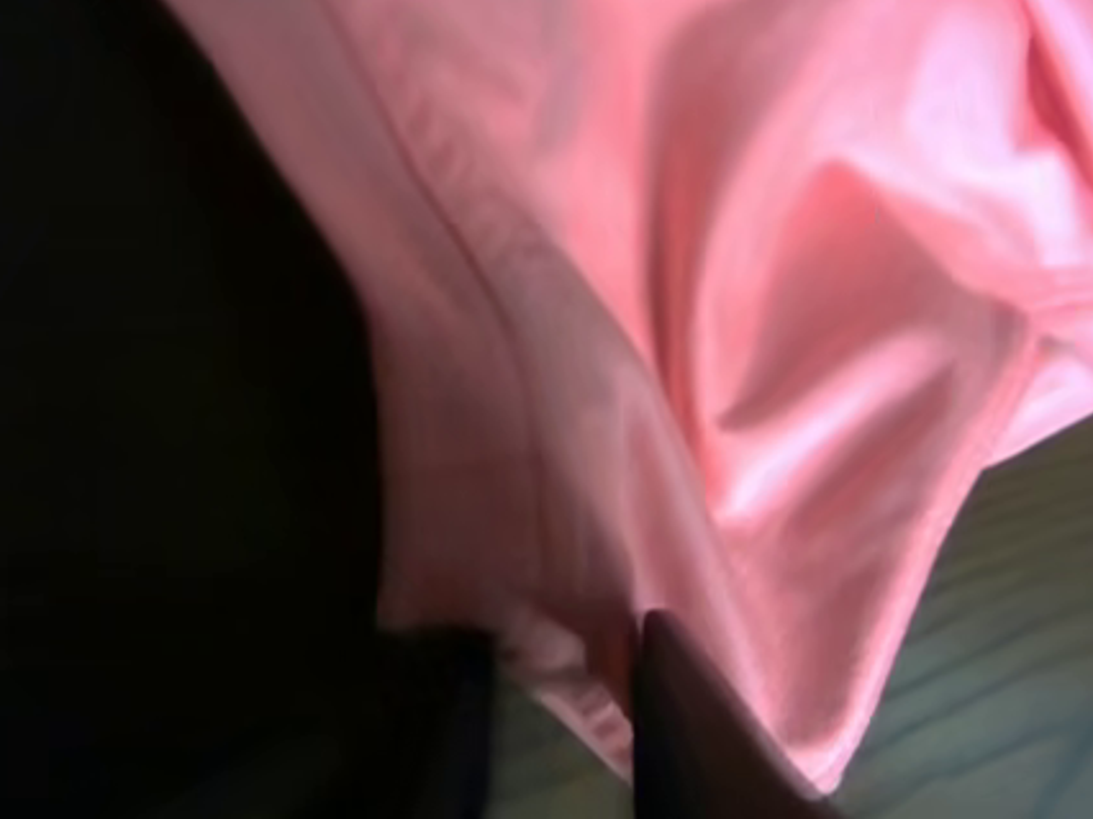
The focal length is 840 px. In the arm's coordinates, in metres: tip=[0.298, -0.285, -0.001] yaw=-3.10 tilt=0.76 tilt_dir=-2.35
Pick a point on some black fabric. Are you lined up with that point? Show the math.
Black fabric: pixel (47, 445)
Spot straight below the gripper: (508, 639)
Error right in the image ≈ -0.048 m
Error up in the image ≈ 0.025 m
Image right, in the arm's axes = (cos(yaw), sin(yaw)) = (cos(-3.10), sin(-3.10)) = (-0.999, -0.042)
Image up, in the arm's axes = (-sin(yaw), cos(yaw)) = (0.042, -0.999)
Move = error right × image right + error up × image up = -0.048 × (-0.999, -0.042) + 0.025 × (0.042, -0.999) = (0.049, -0.023) m
New position = tip + move = (0.298, -0.285) + (0.049, -0.023) = (0.347, -0.308) m
Length of the move = √(0.049² + (-0.023)²) = 0.054 m
Lined up (within 0.02 m)? 0.054 ≥ 0.02, so no
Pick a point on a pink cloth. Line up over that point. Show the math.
Pink cloth: pixel (778, 173)
Spot straight below the gripper: (508, 639)
Error right in the image ≈ 0.045 m
Error up in the image ≈ 0.064 m
Image right, in the arm's axes = (cos(yaw), sin(yaw)) = (cos(-3.10), sin(-3.10)) = (-0.999, -0.042)
Image up, in the arm's axes = (-sin(yaw), cos(yaw)) = (0.042, -0.999)
Move = error right × image right + error up × image up = 0.045 × (-0.999, -0.042) + 0.064 × (0.042, -0.999) = (-0.042, -0.066) m
New position = tip + move = (0.298, -0.285) + (-0.042, -0.066) = (0.256, -0.351) m
Length of the move = √((-0.042)² + (-0.066)²) = 0.078 m
Lined up already (within 0.02 m)? 0.078 ≥ 0.02, so no
